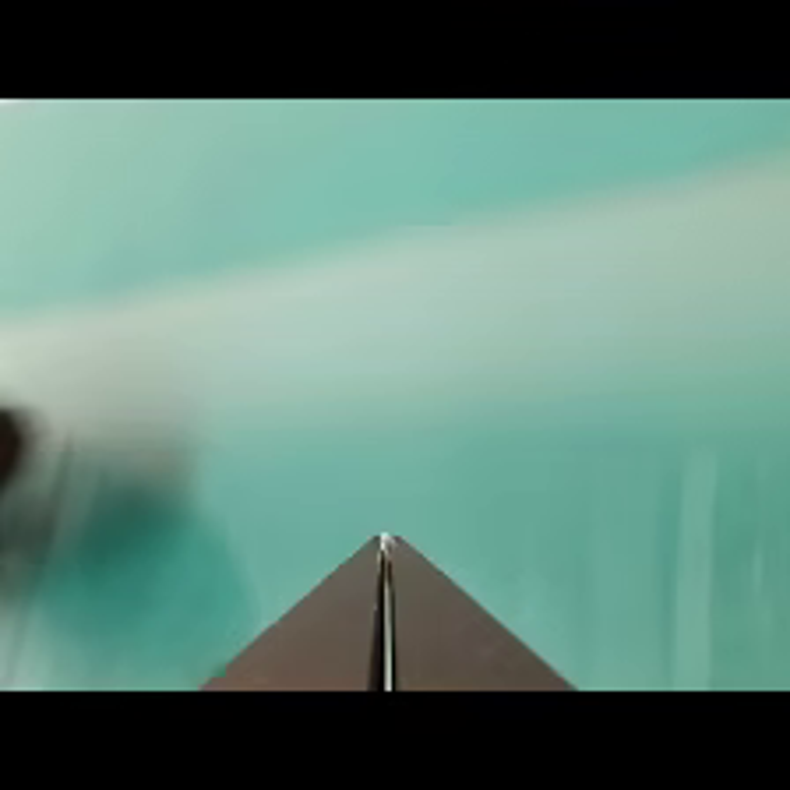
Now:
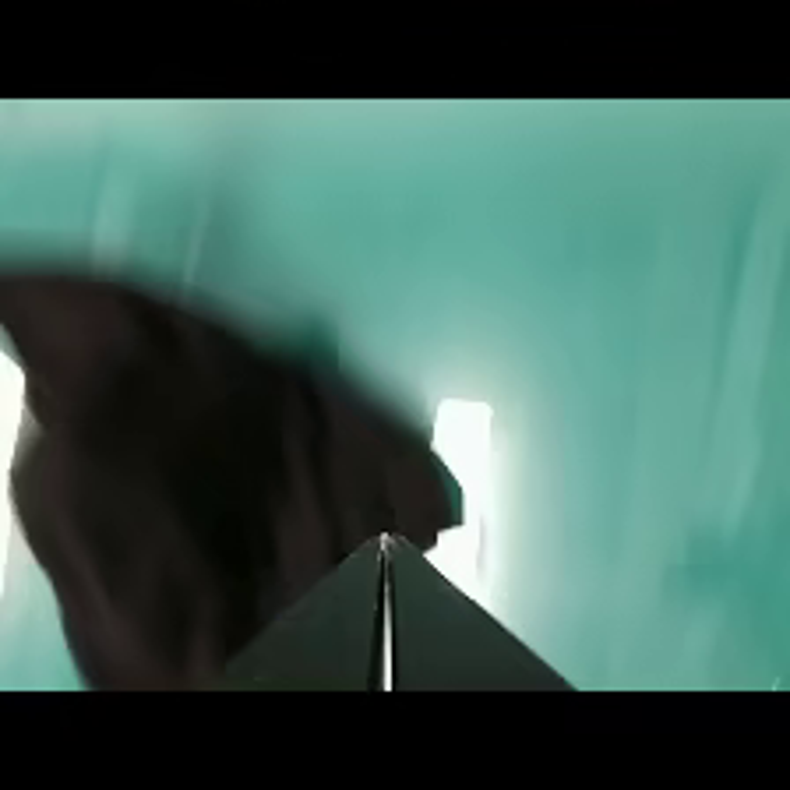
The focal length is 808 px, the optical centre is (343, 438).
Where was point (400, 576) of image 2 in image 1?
on the gripper
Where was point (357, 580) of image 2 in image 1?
on the gripper
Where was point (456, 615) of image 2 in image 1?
on the gripper
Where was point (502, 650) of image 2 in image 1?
on the gripper
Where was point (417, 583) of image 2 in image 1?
on the gripper
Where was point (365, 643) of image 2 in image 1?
on the gripper
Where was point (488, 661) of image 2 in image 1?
on the gripper
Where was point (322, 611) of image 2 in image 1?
on the gripper
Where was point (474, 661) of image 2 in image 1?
on the gripper
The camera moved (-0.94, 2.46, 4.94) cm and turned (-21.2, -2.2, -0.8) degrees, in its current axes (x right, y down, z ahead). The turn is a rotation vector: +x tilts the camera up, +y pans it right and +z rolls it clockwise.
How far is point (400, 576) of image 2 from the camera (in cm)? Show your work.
In image 1: it moves with the camera, so can't triangulate
Depth by eye ≈ 14.5 cm
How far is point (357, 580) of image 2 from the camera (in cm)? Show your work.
In image 1: it moves with the camera, so can't triangulate
Depth by eye ≈ 14.2 cm
